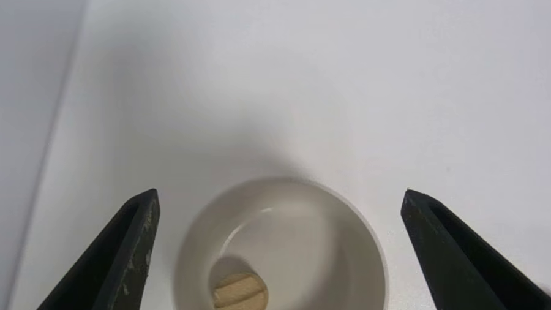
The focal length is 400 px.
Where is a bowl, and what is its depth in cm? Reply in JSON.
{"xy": [278, 230], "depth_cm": 26.3}
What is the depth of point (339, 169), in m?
0.267
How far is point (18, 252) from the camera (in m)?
0.298
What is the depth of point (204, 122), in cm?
28.6
